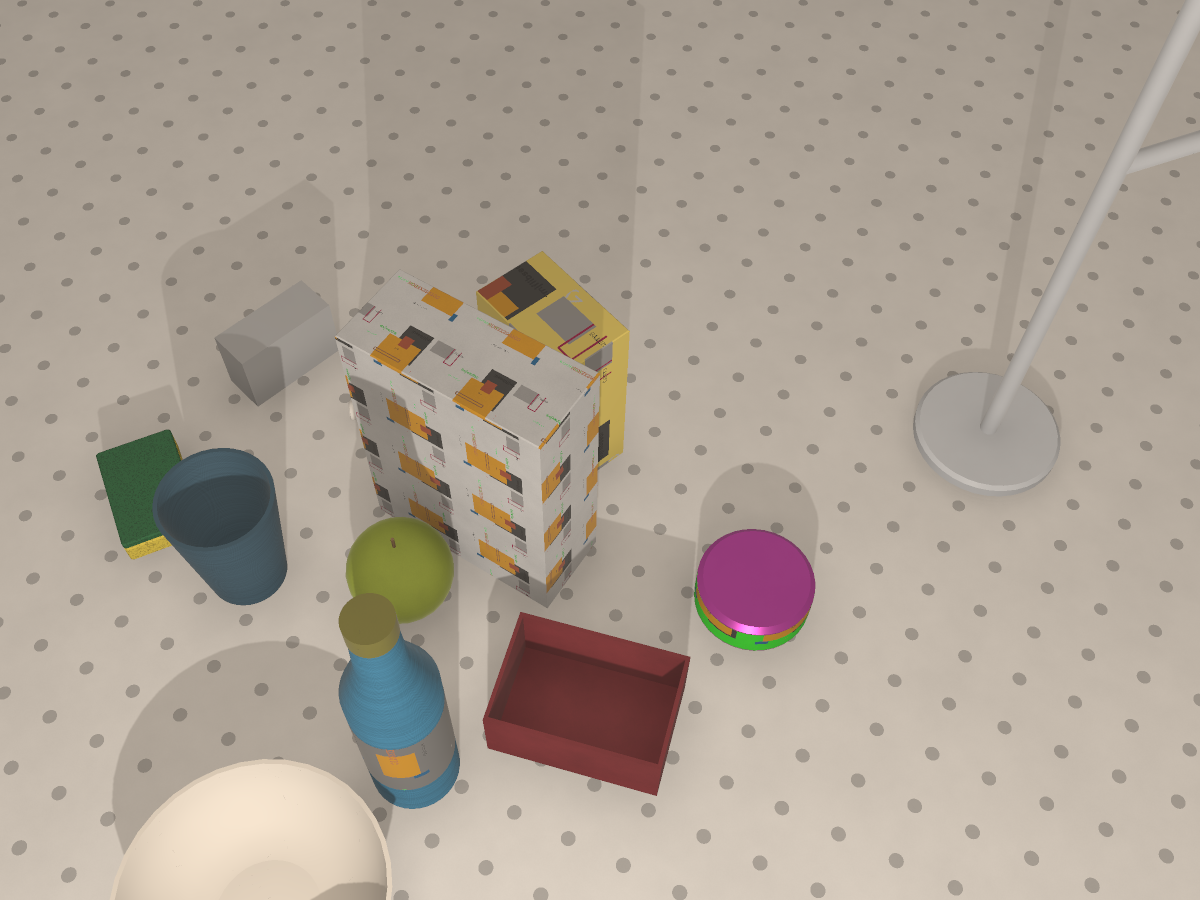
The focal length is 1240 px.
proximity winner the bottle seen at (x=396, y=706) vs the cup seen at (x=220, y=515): The bottle
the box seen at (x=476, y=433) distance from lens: 761 millimeters
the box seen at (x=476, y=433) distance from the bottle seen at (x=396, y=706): 171 millimeters
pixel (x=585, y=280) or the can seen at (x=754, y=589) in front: The can seen at (x=754, y=589)
